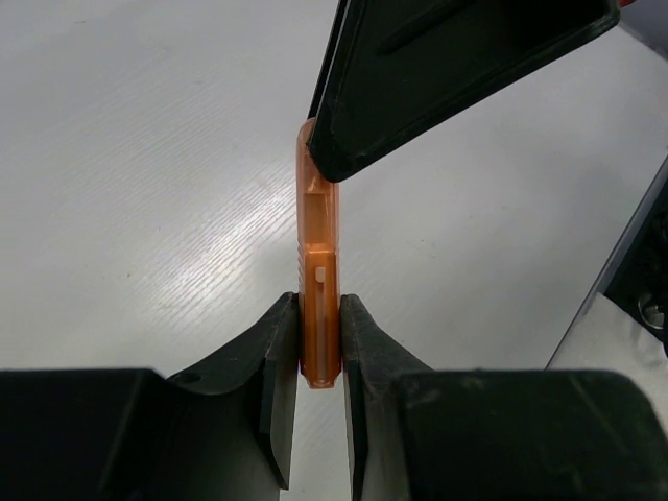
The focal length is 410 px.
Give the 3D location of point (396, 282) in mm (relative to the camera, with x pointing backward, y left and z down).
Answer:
(-298, -43, 19)

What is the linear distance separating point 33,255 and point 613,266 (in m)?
0.434

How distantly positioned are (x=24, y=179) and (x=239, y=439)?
301mm

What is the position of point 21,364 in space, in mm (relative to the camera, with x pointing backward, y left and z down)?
(-232, 181, 62)

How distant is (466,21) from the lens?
100 mm

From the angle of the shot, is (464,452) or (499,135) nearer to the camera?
(464,452)

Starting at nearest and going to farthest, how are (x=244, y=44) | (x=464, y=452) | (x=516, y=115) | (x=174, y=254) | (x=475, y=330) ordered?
1. (x=464, y=452)
2. (x=174, y=254)
3. (x=475, y=330)
4. (x=244, y=44)
5. (x=516, y=115)

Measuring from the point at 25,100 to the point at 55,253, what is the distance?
122mm

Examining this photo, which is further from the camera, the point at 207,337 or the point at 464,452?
the point at 207,337

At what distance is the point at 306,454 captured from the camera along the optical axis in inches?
9.58

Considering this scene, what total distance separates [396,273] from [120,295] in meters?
0.186

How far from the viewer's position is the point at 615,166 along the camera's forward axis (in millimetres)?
386

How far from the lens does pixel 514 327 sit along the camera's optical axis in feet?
0.998

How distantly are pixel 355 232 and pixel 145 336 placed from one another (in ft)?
0.519

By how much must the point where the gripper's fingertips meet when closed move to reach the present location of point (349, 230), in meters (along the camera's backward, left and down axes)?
(-0.156, -0.015, -0.036)

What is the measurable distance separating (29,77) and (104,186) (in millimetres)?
107

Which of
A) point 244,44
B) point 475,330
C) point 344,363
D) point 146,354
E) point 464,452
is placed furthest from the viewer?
point 244,44

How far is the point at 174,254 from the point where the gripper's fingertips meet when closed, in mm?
161

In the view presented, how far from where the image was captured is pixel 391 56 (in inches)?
3.99

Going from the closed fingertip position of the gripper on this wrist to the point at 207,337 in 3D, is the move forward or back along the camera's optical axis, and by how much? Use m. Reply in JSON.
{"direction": "forward", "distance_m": 0.108}

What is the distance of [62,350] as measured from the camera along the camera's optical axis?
0.239 metres

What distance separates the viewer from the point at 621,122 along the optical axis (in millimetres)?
410

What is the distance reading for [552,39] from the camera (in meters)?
0.097

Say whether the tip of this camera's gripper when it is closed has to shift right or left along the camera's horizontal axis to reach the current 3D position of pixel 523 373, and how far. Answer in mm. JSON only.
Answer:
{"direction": "right", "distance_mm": 22}

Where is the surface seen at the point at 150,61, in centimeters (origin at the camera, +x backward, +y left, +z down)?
(-32.4, 14.9, -15.6)

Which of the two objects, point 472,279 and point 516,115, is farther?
point 516,115

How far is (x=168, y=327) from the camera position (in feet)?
0.838
